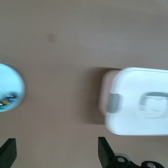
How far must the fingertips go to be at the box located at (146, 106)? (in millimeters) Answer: It measures 413 mm.
